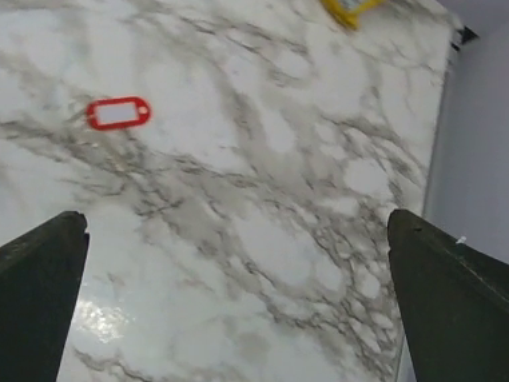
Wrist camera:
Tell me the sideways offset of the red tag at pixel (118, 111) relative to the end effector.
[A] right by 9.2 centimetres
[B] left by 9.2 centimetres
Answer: B
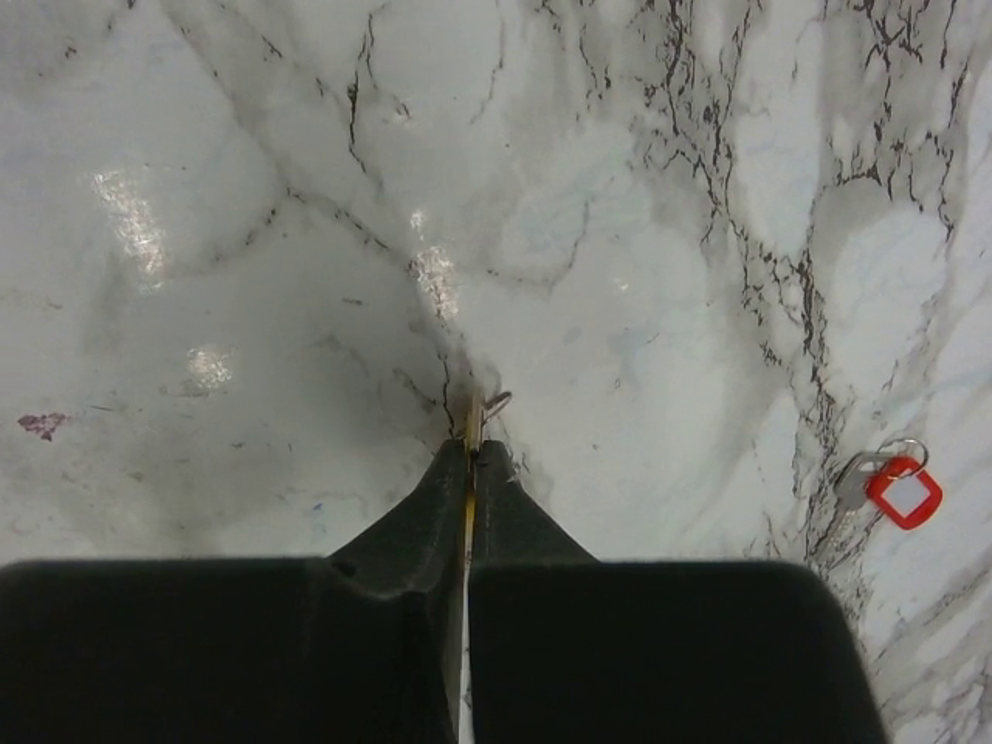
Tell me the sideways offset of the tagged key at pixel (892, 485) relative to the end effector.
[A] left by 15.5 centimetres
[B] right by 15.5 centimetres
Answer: B
